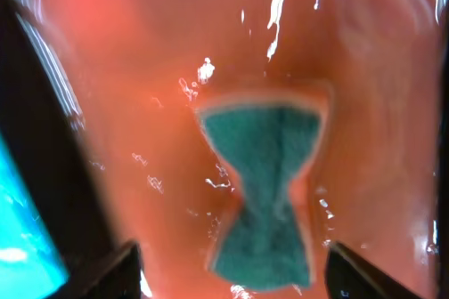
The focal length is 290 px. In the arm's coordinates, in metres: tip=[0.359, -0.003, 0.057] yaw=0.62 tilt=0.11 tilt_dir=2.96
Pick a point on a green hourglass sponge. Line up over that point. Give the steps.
Green hourglass sponge: pixel (262, 206)
Spot straight below the gripper: (239, 202)
Error right in the picture ≈ 0.010 m
Error up in the picture ≈ 0.000 m
Picture right, in the arm's axes = (cos(yaw), sin(yaw)) = (cos(0.62), sin(0.62)) = (0.814, 0.581)
Picture up, in the arm's axes = (-sin(yaw), cos(yaw)) = (-0.581, 0.814)
Move = error right · picture right + error up · picture up = 0.010 · (0.814, 0.581) + 0.000 · (-0.581, 0.814) = (0.008, 0.006) m
New position = tip + move = (0.359, -0.003) + (0.008, 0.006) = (0.367, 0.003) m
Distance to move = √(0.008² + 0.006²) = 0.010 m
Lined up before moving (within 0.02 m)? 0.010 < 0.02, so yes
